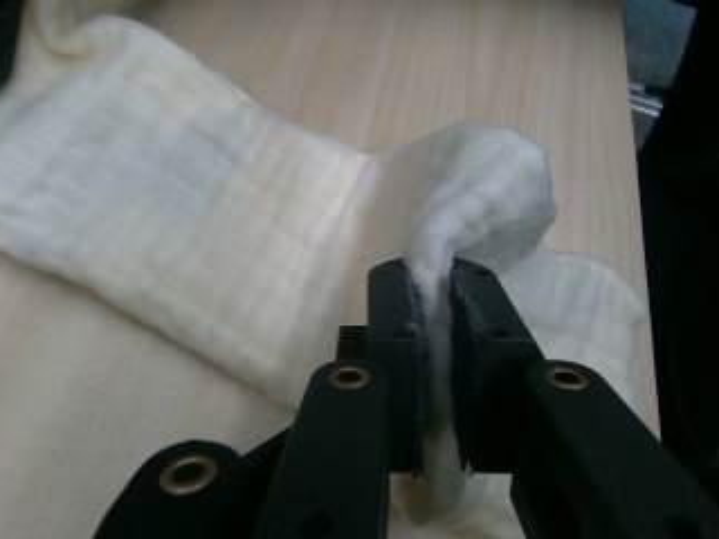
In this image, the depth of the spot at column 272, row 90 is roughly 181 mm.
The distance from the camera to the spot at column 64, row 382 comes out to 129 mm.
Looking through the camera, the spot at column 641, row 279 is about 165 mm away.
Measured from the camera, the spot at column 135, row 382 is 131 mm away.
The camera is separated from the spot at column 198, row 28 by 190 mm.
